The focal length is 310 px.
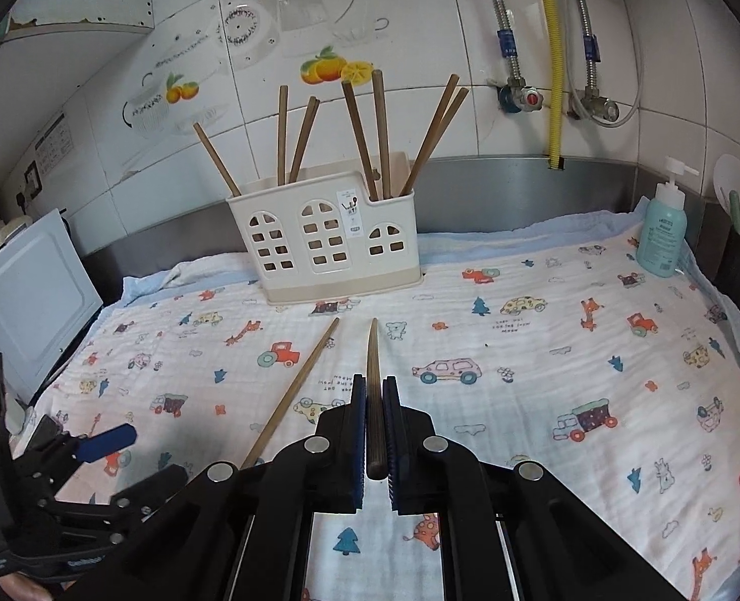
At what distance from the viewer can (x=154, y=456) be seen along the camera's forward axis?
0.676ft

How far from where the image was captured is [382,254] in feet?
1.08

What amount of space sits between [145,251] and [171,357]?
295 mm

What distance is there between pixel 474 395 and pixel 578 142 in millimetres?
437

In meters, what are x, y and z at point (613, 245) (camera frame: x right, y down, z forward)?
(0.363, -0.085, 0.353)

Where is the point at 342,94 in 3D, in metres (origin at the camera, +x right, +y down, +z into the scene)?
(-0.038, -0.284, 0.359)

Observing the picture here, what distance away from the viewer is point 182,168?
413 mm

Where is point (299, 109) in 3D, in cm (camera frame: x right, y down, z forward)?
(-9.9, -27.0, 37.1)

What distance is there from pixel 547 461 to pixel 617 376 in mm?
105

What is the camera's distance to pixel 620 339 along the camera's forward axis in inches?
8.82

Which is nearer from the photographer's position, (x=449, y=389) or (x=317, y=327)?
(x=449, y=389)

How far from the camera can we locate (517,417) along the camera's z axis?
196 mm

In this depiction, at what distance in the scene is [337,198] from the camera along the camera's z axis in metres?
0.29

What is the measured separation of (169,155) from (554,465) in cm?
62.5

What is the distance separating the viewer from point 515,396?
8.30 inches

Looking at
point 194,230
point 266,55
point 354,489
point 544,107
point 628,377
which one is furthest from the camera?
point 194,230

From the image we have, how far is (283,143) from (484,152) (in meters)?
0.30

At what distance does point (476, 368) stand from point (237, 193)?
30.2cm

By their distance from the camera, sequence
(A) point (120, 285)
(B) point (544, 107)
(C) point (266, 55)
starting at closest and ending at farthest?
(C) point (266, 55)
(B) point (544, 107)
(A) point (120, 285)

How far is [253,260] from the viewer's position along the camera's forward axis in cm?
33.8

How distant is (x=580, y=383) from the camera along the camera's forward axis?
0.20m

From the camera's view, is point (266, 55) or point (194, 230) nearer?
point (266, 55)

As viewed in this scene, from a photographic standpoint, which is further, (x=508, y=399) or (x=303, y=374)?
(x=303, y=374)
